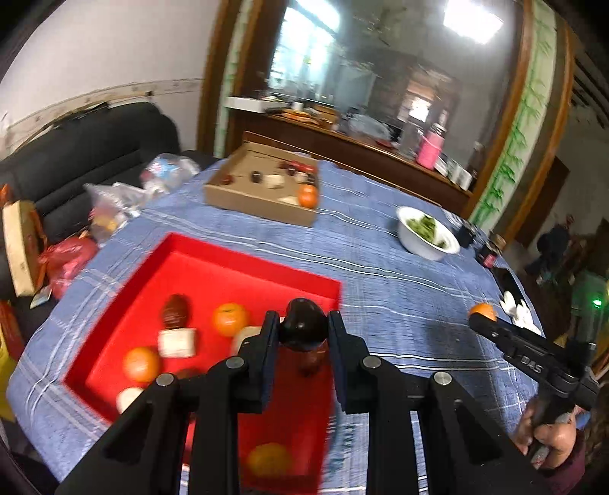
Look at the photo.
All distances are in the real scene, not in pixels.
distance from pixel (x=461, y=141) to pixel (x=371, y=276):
36 inches.
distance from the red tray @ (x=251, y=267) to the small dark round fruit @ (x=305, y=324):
7 inches.
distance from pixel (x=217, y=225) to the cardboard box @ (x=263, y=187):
6 inches.
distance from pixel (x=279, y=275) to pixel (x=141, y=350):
7 inches.
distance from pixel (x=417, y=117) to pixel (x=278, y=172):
29 inches.
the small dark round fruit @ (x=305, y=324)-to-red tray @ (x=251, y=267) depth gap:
7 inches.
